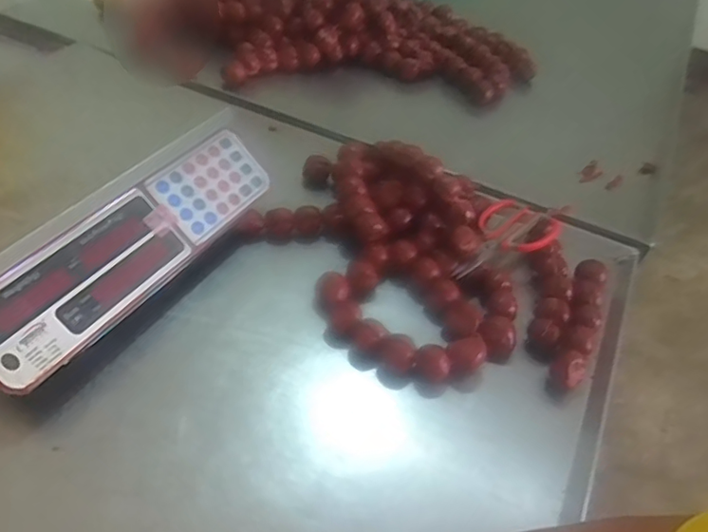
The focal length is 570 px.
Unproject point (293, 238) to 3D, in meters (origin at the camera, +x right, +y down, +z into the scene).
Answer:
(-0.070, -0.031, 0.669)

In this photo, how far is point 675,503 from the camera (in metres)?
1.440

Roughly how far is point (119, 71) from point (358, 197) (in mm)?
325

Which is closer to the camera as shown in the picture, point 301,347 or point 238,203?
point 301,347

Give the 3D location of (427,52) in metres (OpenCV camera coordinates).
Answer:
(0.117, -0.339, 0.915)

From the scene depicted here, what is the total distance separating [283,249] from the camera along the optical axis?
0.663 metres

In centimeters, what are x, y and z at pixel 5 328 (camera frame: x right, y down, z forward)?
(-29.1, 5.2, 47.9)

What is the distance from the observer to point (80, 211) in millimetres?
517

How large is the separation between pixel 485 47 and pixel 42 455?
89.2cm

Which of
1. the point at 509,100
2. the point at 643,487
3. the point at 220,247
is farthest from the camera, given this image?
the point at 643,487

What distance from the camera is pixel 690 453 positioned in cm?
156.2

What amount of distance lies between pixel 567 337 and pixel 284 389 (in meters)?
0.280

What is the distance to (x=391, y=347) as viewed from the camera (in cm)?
54.8

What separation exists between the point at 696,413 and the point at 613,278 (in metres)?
1.268

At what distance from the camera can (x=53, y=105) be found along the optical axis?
24.45 inches

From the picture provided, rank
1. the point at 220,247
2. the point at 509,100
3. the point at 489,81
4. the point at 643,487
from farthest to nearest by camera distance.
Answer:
1. the point at 643,487
2. the point at 509,100
3. the point at 489,81
4. the point at 220,247

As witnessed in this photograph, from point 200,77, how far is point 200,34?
0.312 feet

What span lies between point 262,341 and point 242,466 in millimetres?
127

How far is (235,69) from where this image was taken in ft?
2.809

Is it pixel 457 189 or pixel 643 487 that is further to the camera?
pixel 643 487

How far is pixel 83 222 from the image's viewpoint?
52.1cm

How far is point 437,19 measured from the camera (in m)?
1.050

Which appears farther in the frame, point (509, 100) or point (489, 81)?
point (509, 100)
